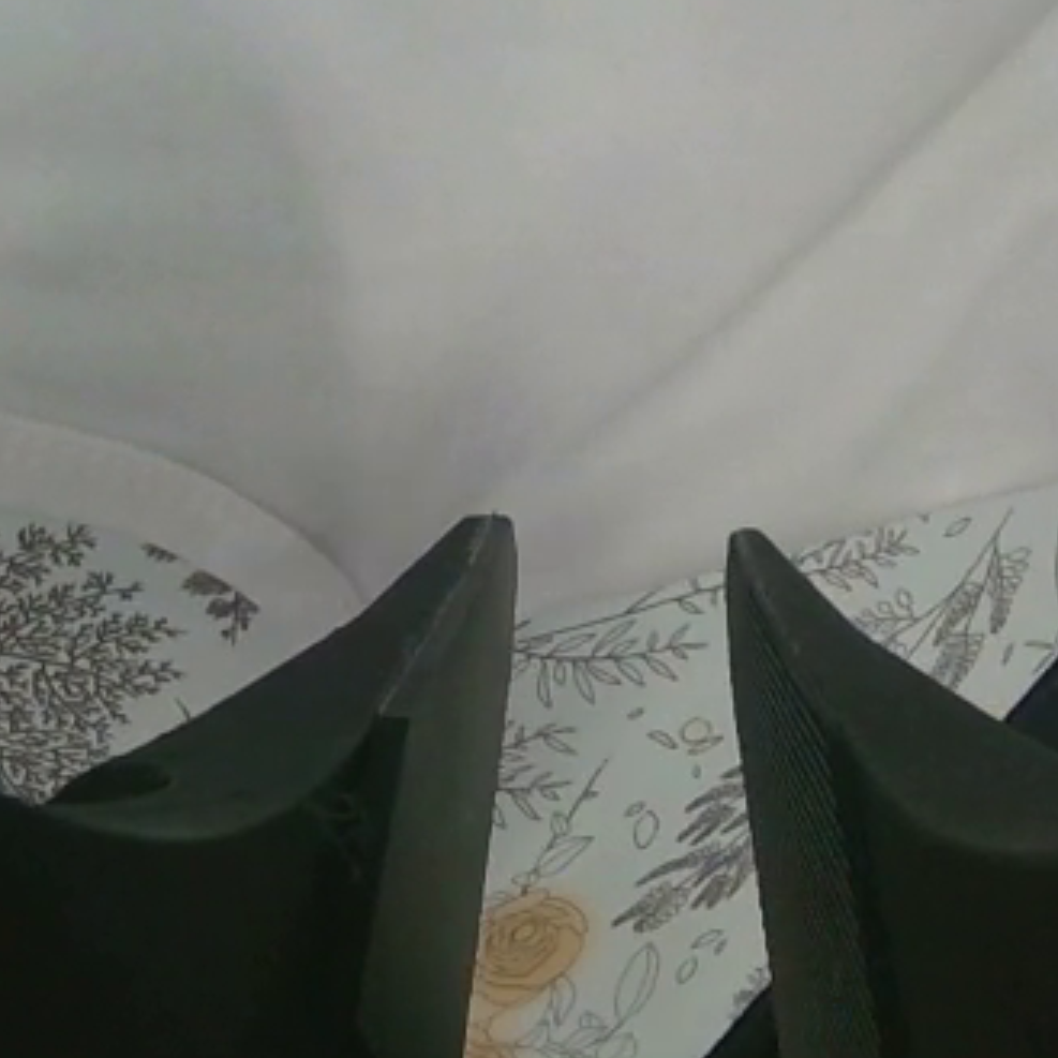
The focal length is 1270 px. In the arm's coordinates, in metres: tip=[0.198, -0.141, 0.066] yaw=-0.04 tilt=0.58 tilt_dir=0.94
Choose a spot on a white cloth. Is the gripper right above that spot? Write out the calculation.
White cloth: pixel (265, 94)
Where the gripper would land: (491, 383)
Error right in the picture ≈ -0.030 m
Error up in the picture ≈ 0.047 m
Picture right, in the arm's axes = (cos(yaw), sin(yaw)) = (cos(-0.04), sin(-0.04)) = (0.999, -0.040)
Picture up, in the arm's axes = (-sin(yaw), cos(yaw)) = (0.040, 0.999)
Move = error right × picture right + error up × picture up = -0.030 × (0.999, -0.040) + 0.047 × (0.040, 0.999) = (-0.028, 0.048) m
Goal = tip + move = (0.198, -0.141) + (-0.028, 0.048) = (0.170, -0.093) m
Length of the move = √((-0.028)² + 0.048²) = 0.056 m
Lined up (within 0.02 m)? 0.056 ≥ 0.02, so no
